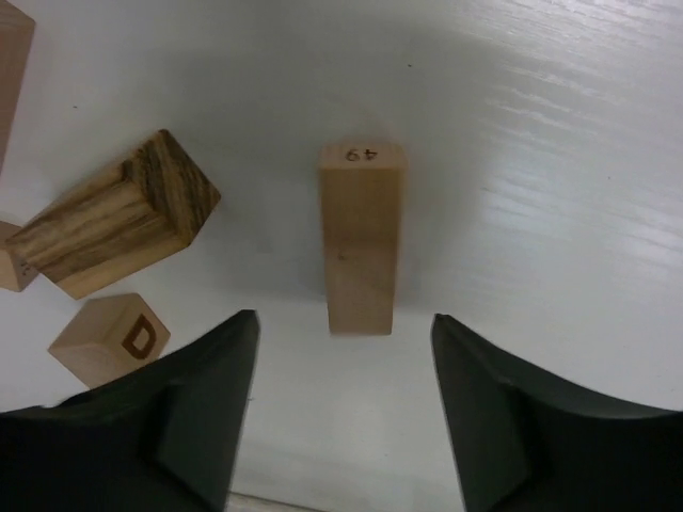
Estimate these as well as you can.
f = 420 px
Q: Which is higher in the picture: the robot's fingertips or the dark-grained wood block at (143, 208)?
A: The dark-grained wood block at (143, 208).
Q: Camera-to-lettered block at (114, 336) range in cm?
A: Approximately 17.4 centimetres.
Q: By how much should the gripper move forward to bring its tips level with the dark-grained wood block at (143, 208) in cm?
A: Approximately 1.0 centimetres.
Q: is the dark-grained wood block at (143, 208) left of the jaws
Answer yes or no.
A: Yes.
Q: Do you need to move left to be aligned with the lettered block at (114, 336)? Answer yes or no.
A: Yes.
